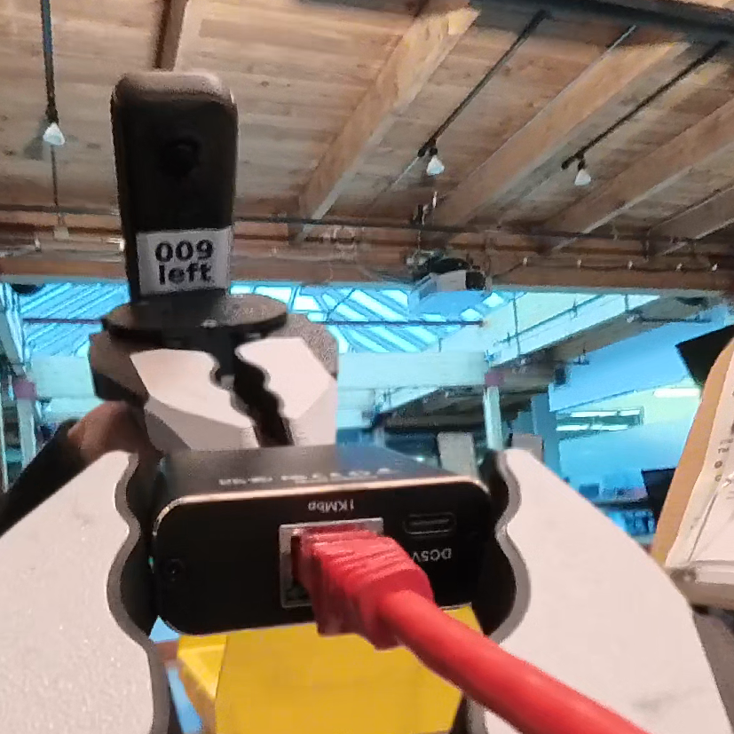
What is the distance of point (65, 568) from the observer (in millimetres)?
90

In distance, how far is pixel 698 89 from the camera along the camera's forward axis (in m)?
5.21

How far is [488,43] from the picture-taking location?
4.46m

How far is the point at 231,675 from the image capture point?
0.43 metres

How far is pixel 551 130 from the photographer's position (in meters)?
5.13

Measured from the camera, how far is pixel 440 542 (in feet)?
0.36
